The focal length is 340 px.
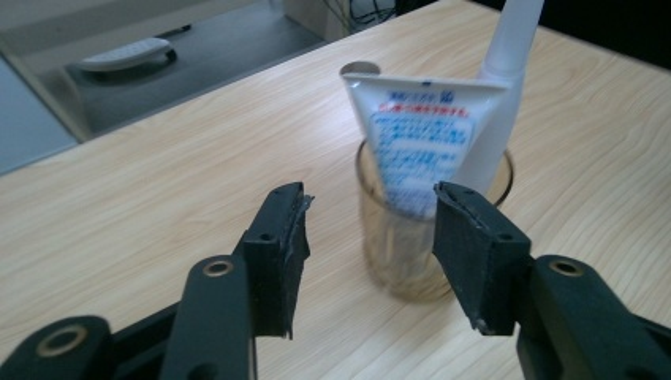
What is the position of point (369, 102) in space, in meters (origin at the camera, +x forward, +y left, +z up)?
(0.164, -0.016, 0.042)

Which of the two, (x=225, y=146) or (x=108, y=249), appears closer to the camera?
(x=108, y=249)

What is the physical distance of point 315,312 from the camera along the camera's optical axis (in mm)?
230

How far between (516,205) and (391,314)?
5.38 inches

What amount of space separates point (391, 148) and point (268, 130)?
218 mm

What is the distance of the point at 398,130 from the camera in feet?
0.53

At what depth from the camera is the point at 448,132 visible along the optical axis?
15.8 centimetres

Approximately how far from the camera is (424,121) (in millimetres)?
159

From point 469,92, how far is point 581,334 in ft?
0.41

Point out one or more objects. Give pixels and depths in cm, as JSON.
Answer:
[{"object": "handle", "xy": [507, 87], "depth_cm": 15.4}, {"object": "tube", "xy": [424, 135], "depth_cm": 16.0}]

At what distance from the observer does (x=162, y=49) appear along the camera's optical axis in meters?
1.52

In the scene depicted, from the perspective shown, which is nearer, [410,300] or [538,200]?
[410,300]

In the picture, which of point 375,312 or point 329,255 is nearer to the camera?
point 375,312

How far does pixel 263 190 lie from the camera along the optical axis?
0.30 meters

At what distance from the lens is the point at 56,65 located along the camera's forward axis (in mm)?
1043

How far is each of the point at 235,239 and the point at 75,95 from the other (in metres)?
1.53

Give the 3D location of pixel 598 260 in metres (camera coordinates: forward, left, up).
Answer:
(0.238, -0.184, -0.049)

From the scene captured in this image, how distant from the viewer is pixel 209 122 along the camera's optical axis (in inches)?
14.66
